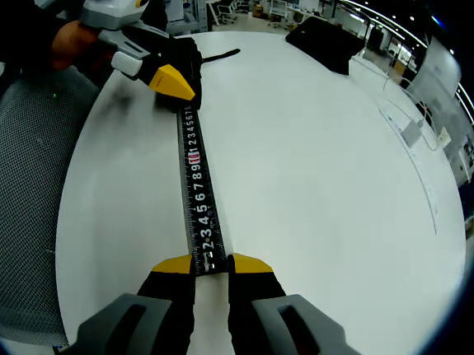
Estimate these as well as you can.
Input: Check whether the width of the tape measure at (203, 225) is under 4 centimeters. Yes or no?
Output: Yes
